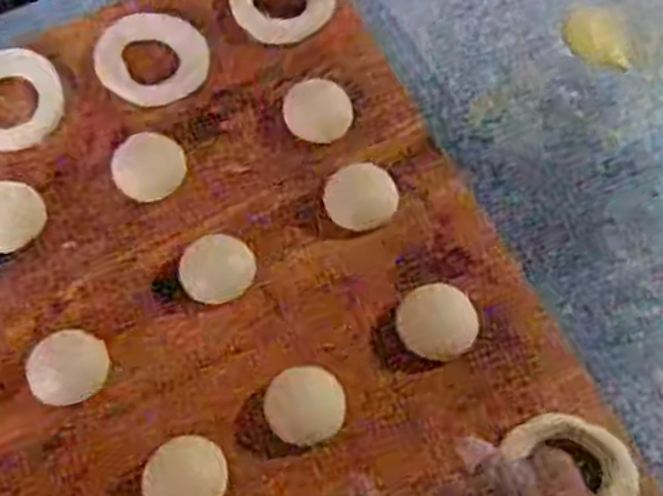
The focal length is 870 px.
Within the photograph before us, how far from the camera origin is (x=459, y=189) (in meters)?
0.586

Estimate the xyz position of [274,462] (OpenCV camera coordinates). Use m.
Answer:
(-0.034, 0.130, 0.532)

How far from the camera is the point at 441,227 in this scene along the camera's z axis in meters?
0.576

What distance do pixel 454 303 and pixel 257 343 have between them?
0.128 m

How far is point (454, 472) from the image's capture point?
514 millimetres

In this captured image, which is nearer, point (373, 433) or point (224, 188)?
point (373, 433)

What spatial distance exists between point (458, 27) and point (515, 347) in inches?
9.88

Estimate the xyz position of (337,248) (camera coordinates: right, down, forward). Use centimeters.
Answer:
(0.4, 0.0, 57.4)

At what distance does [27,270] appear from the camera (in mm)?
581

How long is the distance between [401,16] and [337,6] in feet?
0.158

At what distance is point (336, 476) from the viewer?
52.3 centimetres

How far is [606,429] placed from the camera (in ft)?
1.696

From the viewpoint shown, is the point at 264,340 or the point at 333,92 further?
the point at 333,92

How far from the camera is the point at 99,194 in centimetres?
59.7

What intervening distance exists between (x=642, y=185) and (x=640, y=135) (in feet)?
0.133

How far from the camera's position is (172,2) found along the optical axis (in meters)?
0.666

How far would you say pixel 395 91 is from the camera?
2.045 ft

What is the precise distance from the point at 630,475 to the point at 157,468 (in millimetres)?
279

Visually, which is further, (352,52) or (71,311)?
(352,52)

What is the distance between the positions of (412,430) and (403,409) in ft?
0.048

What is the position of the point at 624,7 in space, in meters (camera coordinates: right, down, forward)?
(0.222, -0.182, 0.652)
